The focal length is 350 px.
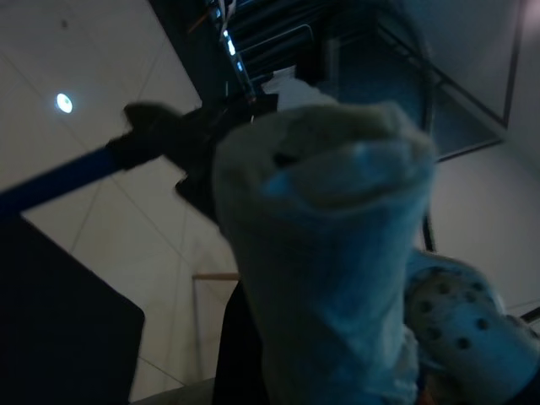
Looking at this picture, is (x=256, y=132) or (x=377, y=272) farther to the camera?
(x=256, y=132)

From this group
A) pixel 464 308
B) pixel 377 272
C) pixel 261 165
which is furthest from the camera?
pixel 464 308

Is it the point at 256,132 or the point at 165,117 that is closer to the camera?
the point at 256,132

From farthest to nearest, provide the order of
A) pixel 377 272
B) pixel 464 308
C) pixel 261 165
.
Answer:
1. pixel 464 308
2. pixel 261 165
3. pixel 377 272

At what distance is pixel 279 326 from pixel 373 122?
6.1 centimetres

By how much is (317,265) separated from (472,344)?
0.572 ft

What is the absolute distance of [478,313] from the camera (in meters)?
0.208

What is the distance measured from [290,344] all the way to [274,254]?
0.024 metres

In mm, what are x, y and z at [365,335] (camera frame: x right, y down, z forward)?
(23, 33, 83)

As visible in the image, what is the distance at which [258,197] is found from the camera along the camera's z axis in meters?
0.103

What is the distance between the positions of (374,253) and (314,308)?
0.064ft

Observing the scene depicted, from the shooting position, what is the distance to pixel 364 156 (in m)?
0.090

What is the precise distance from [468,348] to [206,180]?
0.640 ft

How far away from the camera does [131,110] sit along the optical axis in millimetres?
259

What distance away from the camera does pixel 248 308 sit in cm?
15.7

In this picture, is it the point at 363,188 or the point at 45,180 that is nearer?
the point at 363,188

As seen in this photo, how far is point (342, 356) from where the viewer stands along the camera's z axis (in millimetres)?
84

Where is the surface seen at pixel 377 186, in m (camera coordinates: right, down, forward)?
(0.027, -0.003, 0.088)

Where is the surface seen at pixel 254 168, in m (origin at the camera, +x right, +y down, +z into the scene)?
(-0.006, -0.010, 0.108)

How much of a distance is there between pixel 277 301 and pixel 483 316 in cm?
18.1

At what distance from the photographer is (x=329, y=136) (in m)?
0.106

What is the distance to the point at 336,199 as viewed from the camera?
9.3 centimetres

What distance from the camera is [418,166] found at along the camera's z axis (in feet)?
0.282
